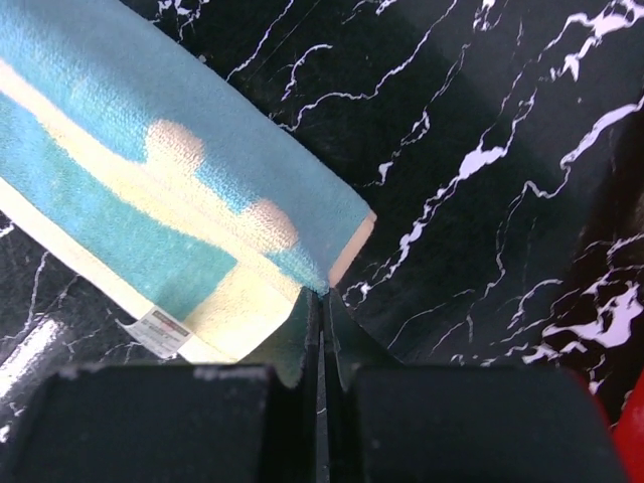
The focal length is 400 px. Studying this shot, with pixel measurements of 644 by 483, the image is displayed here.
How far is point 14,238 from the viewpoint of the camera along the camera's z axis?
0.25 meters

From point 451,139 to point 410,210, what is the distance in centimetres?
4.6

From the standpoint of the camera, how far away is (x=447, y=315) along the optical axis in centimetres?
23.8

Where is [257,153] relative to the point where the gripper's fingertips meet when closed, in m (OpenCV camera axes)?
(-0.027, -0.058, 0.015)

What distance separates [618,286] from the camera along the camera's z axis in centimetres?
22.8

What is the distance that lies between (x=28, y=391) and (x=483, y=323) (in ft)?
1.00

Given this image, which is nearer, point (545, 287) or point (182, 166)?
point (182, 166)

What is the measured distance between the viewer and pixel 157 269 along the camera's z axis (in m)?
0.24

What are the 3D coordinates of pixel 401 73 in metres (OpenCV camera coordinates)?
(0.043, -0.096, 0.220)

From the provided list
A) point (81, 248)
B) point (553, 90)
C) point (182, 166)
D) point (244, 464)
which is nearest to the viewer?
point (244, 464)

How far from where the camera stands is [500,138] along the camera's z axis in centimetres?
22.1

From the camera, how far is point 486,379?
0.03m

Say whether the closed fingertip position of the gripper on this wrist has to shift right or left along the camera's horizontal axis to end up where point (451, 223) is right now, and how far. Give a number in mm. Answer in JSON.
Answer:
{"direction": "right", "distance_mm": 75}

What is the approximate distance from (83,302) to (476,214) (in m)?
0.25

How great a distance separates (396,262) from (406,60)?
11.4cm

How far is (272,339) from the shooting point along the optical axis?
0.311ft

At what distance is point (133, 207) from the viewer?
23.2 centimetres

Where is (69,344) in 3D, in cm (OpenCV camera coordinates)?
(-17.1, 6.6, 26.0)

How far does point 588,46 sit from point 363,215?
0.529 ft

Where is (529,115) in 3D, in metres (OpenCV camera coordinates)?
(0.114, -0.073, 0.218)

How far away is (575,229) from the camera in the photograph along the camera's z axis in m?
0.23

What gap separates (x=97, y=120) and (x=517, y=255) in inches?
8.78

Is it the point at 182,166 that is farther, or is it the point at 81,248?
the point at 81,248

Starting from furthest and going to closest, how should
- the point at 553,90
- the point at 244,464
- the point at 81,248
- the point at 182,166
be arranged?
the point at 81,248 → the point at 553,90 → the point at 182,166 → the point at 244,464

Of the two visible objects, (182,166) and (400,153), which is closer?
(182,166)

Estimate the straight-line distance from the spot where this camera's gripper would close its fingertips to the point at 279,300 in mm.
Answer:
93

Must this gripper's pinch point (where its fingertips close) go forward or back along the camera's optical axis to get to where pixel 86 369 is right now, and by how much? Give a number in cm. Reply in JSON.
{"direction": "back", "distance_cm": 11.5}
